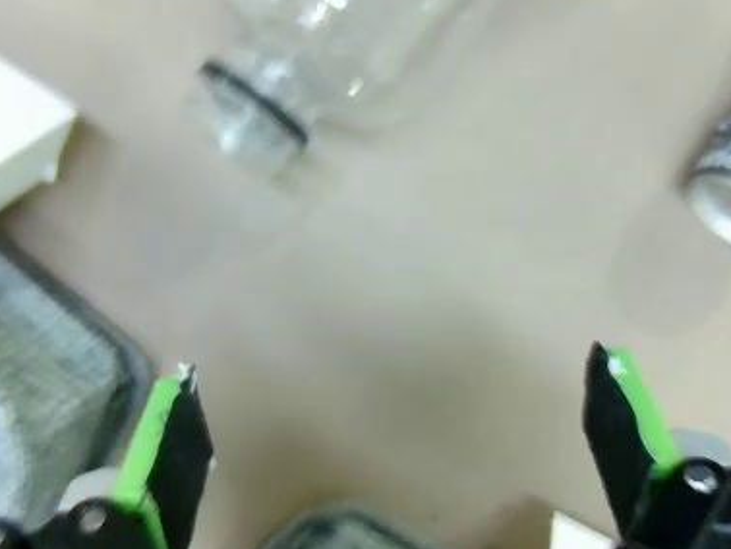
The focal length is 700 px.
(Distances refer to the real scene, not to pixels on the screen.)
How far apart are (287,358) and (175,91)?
0.347 feet

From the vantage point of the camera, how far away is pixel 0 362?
0.555 feet

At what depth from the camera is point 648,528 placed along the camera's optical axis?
89mm

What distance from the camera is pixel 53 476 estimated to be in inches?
6.85

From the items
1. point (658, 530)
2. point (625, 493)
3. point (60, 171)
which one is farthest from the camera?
point (60, 171)

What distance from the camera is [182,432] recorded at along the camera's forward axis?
0.130 metres

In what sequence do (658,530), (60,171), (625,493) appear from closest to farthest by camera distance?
(658,530), (625,493), (60,171)

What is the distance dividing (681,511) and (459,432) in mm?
166

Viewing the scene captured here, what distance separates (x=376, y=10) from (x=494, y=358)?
13.7 centimetres

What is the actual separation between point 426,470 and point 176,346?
101mm

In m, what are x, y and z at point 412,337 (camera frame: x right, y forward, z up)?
(0.017, 0.253, -0.023)

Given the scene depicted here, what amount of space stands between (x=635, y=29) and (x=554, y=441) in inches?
6.58

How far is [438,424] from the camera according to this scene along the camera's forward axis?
0.254 m

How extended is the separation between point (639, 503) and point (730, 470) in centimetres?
1.6

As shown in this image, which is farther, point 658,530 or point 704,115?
point 704,115

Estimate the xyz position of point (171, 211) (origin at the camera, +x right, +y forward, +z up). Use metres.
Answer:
(-0.070, 0.247, 0.022)

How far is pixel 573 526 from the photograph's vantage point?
0.234m

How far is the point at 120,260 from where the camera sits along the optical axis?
0.245 meters

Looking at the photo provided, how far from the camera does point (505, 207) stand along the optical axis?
0.256 metres

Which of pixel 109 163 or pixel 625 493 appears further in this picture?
pixel 109 163

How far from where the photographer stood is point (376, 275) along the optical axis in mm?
252

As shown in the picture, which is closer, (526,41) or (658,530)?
(658,530)

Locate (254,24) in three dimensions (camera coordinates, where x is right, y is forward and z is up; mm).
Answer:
(-41, 246, 92)
